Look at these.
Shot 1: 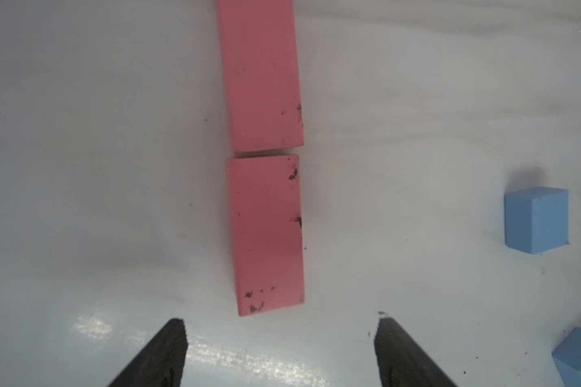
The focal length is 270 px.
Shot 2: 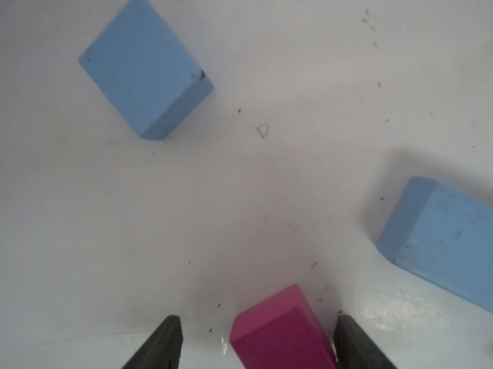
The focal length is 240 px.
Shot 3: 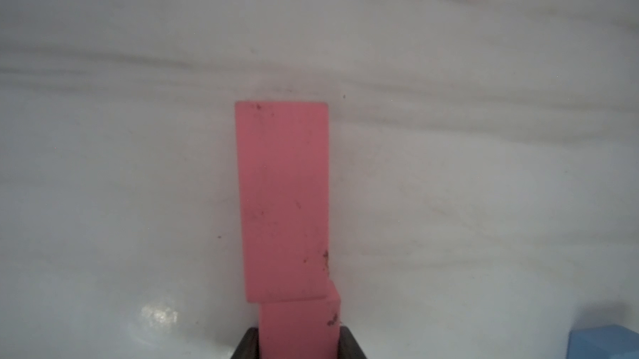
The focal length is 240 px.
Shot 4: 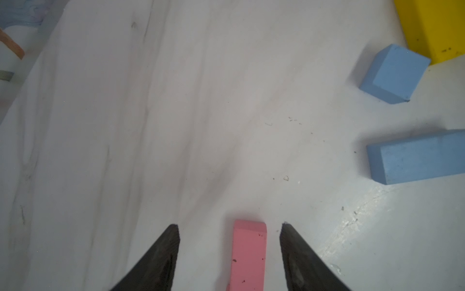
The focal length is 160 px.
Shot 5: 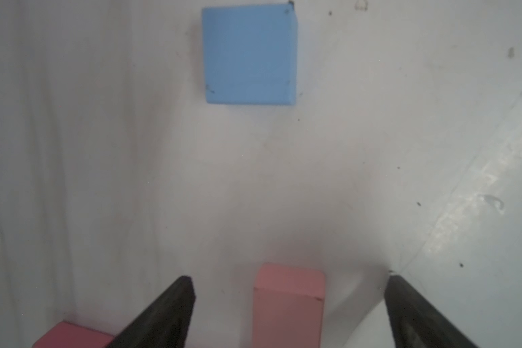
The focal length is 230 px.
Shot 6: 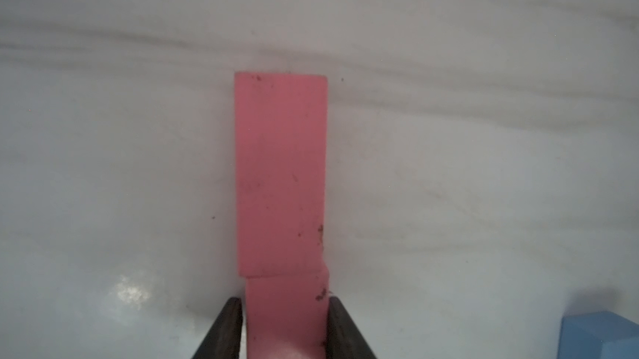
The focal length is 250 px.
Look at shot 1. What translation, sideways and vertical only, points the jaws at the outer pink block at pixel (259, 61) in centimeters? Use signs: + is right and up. (-0.9, 7.9)
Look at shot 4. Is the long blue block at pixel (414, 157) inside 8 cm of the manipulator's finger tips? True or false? False
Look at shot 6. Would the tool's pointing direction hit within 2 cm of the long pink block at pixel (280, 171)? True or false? False
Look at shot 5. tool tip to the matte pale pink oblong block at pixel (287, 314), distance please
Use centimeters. 0.8
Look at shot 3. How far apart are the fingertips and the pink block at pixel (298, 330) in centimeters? 2.0
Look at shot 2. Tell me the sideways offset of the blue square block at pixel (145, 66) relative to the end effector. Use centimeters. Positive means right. -3.5
